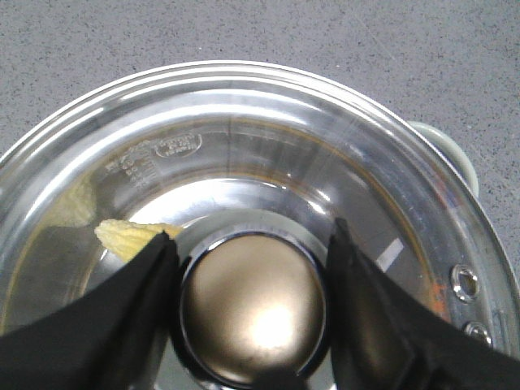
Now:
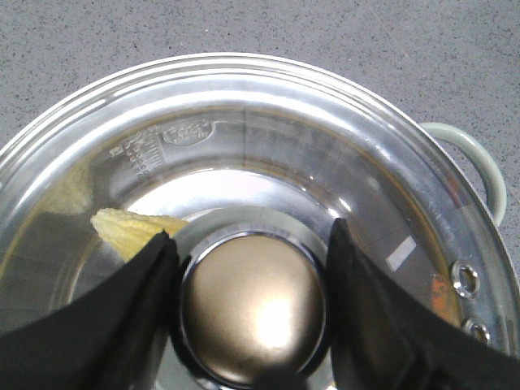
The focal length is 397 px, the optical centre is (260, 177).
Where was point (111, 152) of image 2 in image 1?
[107, 167]
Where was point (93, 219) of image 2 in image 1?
[96, 230]
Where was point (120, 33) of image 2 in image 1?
[119, 57]
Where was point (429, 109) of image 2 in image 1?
[418, 108]
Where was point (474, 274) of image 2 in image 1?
moved
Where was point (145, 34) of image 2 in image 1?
[142, 55]
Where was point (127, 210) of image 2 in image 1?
[128, 220]
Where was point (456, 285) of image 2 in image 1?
moved
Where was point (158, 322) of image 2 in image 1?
on the gripper
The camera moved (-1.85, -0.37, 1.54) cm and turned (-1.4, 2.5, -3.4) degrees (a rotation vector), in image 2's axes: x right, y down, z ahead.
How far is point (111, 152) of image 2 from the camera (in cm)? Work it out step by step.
Same point in image 1: (107, 167)
Lens distortion: small
With the camera's turn undone = (107, 167) rotated by (1.4, -2.5, 3.4) degrees = (88, 147)
Parallax in x = 88 - 111 = -23 px
Pixels from centre = 88 - 260 = -172 px
Depth = (focal length * move right - pixels from centre * move ahead) / parallax = (397 * (-1.85) - (-172) * 1.54) / (-23) = (-734.45 - (-264.88)) / (-23) = -469.57 / (-23) = 20.4 cm
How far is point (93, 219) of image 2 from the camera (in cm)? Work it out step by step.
Same point in image 1: (96, 230)
Lens distortion: small
With the camera's turn undone = (96, 230) rotated by (1.4, -2.5, 3.4) degrees = (73, 211)
Parallax in x = 73 - 93 = -20 px
Pixels from centre = 73 - 260 = -187 px
Depth = (focal length * move right - pixels from centre * move ahead) / parallax = (397 * (-1.85) - (-187) * 1.54) / (-20) = (-734.45 - (-287.98)) / (-20) = -446.47 / (-20) = 22.3 cm
